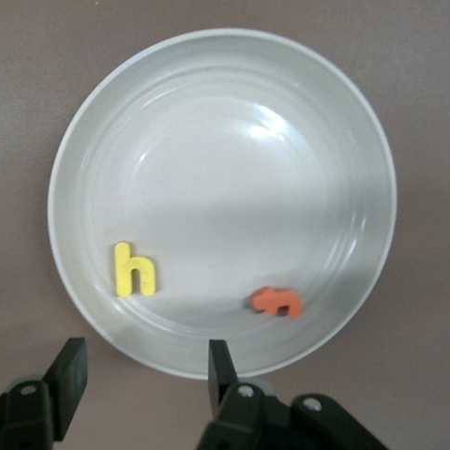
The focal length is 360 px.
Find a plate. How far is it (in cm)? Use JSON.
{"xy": [225, 154], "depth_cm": 21.8}
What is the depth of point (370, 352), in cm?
24.9
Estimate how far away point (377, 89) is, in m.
0.223
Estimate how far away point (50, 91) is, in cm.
21.2
